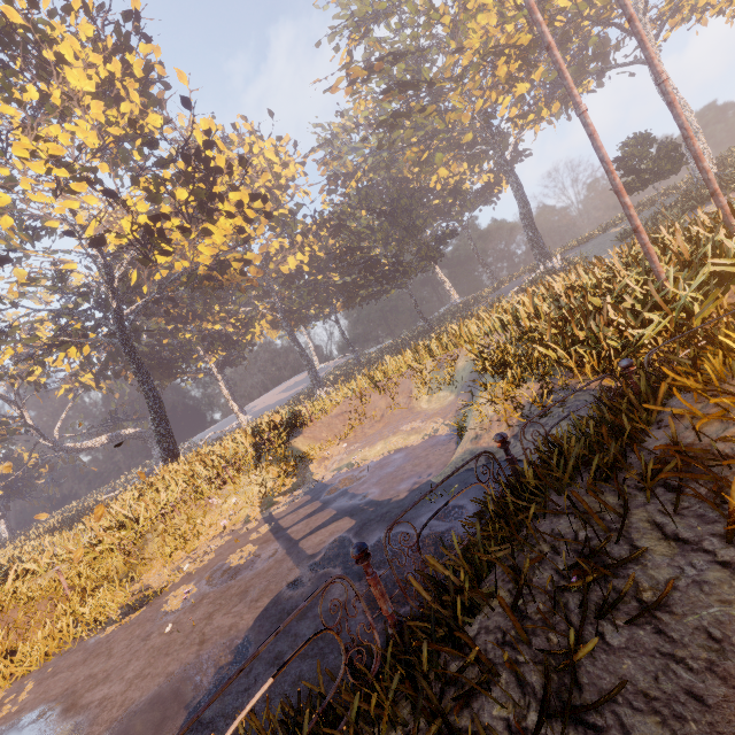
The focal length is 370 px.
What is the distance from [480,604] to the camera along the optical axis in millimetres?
2617

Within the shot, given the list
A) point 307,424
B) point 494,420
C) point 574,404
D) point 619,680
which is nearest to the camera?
point 619,680

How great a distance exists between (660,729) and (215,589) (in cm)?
788

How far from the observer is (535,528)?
114 inches

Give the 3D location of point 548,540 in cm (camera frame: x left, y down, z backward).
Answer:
(-136, 130, -277)

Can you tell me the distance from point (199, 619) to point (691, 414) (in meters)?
7.74

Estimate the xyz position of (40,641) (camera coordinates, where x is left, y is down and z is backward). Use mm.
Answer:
(7425, 6225, -8352)

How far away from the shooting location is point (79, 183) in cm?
1747

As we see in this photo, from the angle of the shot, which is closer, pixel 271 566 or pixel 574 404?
pixel 574 404

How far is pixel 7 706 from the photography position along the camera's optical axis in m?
6.59

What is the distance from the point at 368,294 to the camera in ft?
139

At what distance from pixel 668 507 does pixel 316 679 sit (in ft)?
12.2

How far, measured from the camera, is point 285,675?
13.5ft

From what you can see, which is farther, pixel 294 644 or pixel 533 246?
pixel 533 246

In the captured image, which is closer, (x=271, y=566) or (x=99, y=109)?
(x=271, y=566)

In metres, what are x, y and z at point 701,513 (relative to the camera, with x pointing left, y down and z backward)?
(-2.13, 0.94, -2.35)

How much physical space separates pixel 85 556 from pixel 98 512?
5.11 metres

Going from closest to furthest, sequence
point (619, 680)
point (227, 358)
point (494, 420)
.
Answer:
point (619, 680) < point (494, 420) < point (227, 358)

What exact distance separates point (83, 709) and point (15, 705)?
258 cm

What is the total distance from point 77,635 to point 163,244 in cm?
2053

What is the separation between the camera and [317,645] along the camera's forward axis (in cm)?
436

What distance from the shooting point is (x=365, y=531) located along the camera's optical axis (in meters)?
6.83

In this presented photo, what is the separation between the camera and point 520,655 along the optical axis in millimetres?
2055
